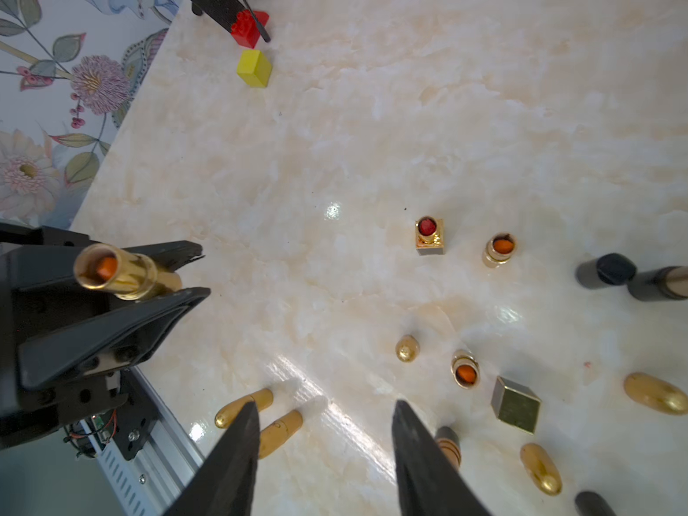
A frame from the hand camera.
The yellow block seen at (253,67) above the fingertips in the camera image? Yes.
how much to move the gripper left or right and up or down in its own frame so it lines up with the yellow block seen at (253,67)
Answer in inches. The sideways and vertical offset from the gripper's axis to the yellow block seen at (253,67) is 3.6 in left and 4.6 in up.
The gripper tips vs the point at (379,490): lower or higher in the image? In the image, the gripper tips appear higher than the point at (379,490).
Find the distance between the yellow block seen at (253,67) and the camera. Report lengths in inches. Seen from the camera, the yellow block seen at (253,67) lies at a depth of 14.5 in.
